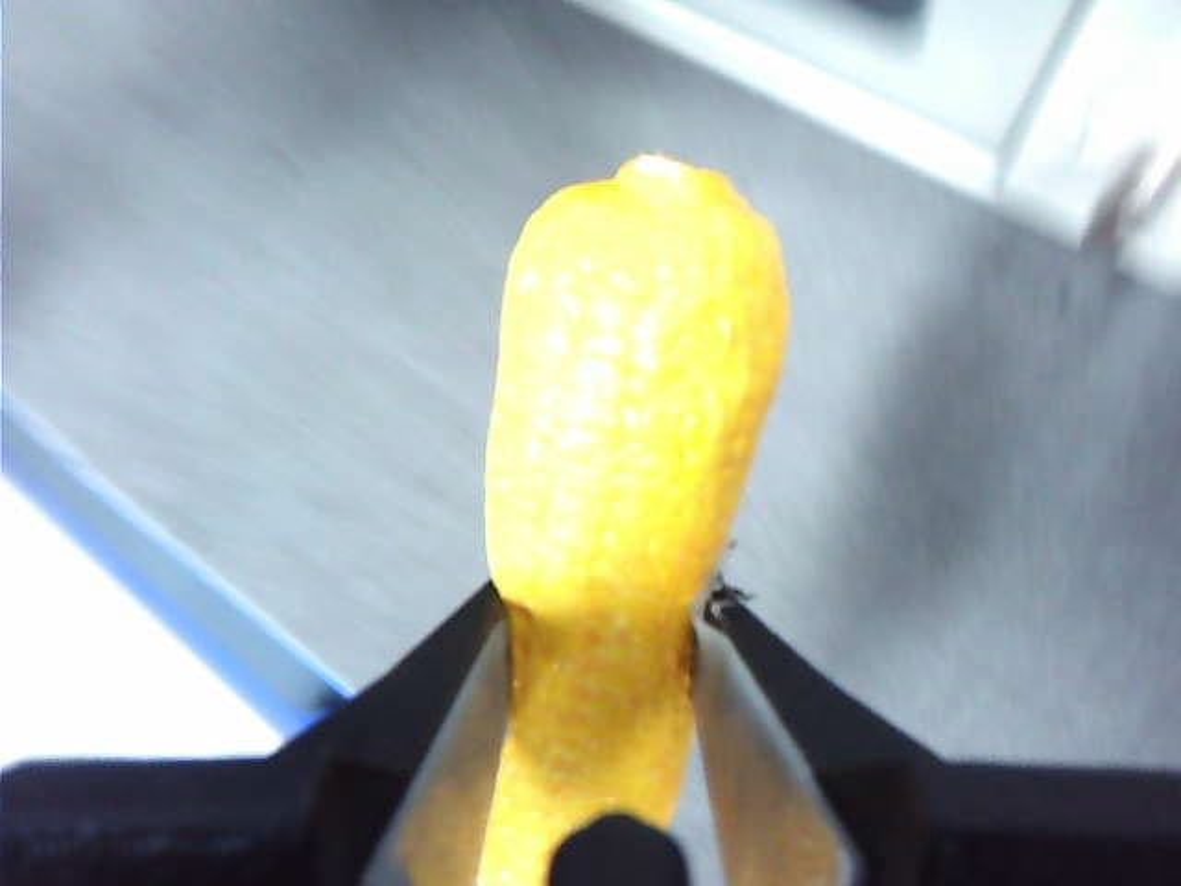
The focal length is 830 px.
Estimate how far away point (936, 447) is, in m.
0.288
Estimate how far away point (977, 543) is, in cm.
28.2
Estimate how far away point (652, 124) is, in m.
0.325
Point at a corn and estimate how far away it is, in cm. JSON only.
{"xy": [637, 425], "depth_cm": 9.9}
